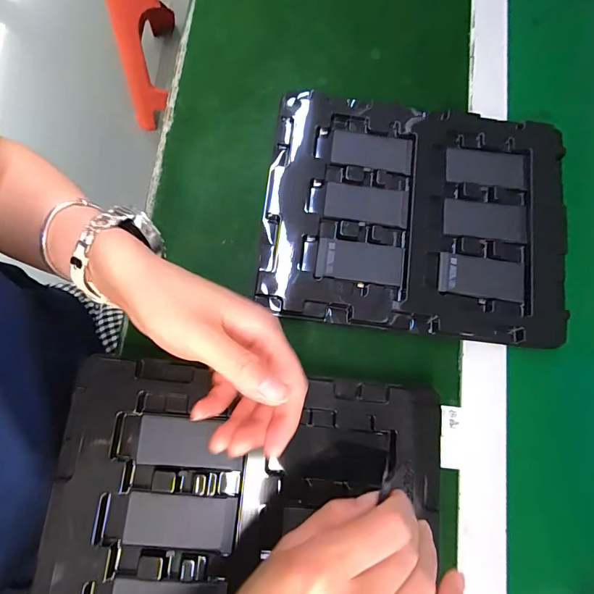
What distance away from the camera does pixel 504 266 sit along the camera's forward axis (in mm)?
370

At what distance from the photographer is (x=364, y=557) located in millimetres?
190

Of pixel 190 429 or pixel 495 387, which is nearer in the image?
pixel 190 429

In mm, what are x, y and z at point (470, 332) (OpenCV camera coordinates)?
(151, 31, 354)

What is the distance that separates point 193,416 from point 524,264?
31.5cm

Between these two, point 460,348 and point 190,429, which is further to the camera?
point 460,348

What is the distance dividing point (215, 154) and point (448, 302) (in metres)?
0.262

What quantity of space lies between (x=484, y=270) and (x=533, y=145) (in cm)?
13.8

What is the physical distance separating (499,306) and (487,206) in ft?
0.313

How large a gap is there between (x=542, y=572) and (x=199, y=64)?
1.997 feet

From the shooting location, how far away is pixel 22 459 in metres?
0.269

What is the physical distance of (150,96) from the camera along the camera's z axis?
3.545 ft

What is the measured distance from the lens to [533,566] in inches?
15.38

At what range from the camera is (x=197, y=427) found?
0.304m

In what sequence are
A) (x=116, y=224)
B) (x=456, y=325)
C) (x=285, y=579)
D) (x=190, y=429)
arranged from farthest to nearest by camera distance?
(x=456, y=325)
(x=190, y=429)
(x=116, y=224)
(x=285, y=579)

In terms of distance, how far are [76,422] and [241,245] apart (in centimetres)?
19.0

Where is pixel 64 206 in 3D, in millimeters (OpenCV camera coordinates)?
(-169, -65, 295)

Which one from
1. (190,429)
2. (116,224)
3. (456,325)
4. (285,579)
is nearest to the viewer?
(285,579)

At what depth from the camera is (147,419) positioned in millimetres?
303

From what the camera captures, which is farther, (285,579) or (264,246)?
(264,246)

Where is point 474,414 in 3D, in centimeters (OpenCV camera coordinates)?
(15.4, 10.2, 35.2)

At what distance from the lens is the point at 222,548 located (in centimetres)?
28.9

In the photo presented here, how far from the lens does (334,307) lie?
13.86 inches
